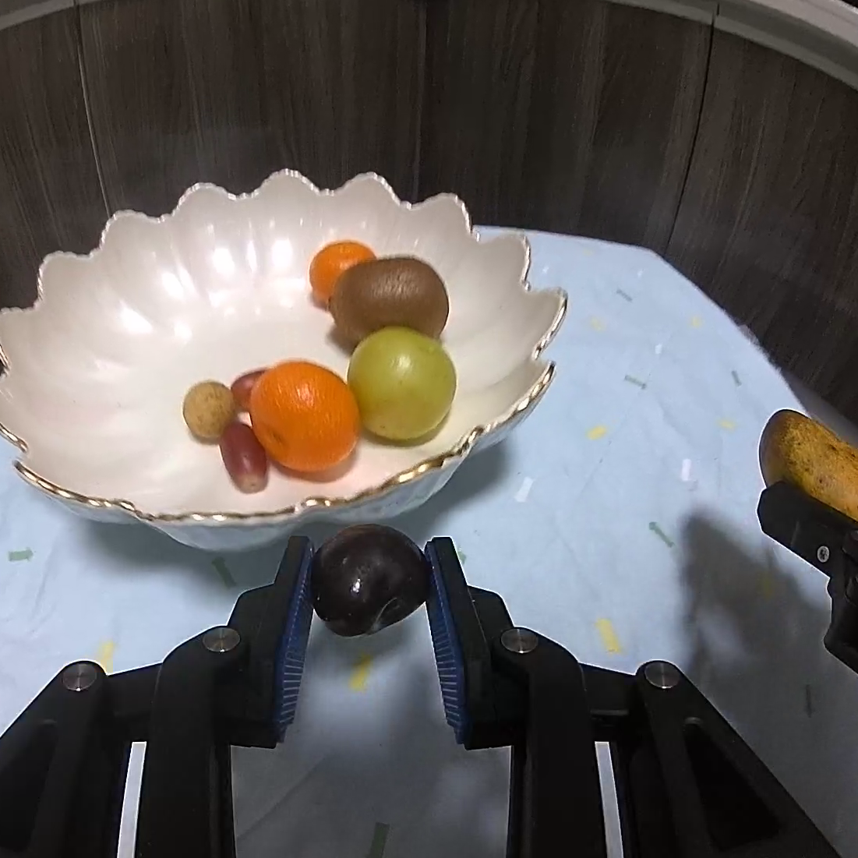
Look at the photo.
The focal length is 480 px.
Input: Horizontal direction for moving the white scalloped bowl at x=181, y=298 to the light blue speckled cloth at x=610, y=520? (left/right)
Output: right
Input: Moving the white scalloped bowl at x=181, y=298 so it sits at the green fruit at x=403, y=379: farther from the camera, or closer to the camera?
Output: closer
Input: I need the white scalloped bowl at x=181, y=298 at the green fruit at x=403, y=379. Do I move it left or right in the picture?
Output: right
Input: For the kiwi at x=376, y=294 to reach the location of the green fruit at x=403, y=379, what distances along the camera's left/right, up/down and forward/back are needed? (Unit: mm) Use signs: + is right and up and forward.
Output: [10, -47, -40]
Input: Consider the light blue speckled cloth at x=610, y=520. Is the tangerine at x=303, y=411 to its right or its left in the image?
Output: left
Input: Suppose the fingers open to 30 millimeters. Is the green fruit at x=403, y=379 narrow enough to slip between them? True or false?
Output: false
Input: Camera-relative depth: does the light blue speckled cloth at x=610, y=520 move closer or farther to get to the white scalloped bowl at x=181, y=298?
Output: farther
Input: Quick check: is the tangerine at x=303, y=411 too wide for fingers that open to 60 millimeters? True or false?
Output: false
